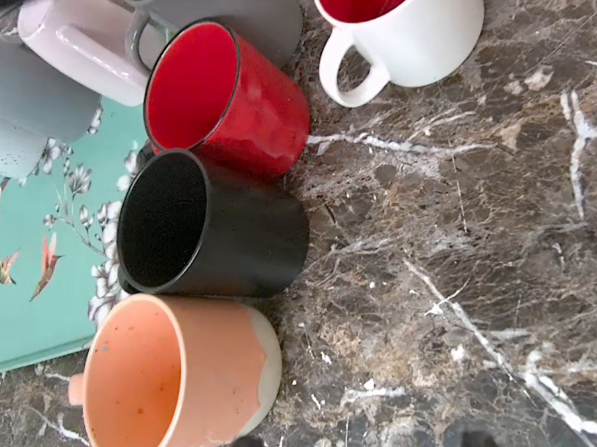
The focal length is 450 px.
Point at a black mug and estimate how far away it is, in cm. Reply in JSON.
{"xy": [212, 233], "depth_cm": 24.9}
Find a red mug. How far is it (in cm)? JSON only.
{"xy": [225, 118], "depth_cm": 27.6}
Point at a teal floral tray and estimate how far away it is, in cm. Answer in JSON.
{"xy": [23, 290], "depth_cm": 49.2}
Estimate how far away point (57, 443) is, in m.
0.420
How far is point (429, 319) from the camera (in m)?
0.275
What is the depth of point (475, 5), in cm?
27.6
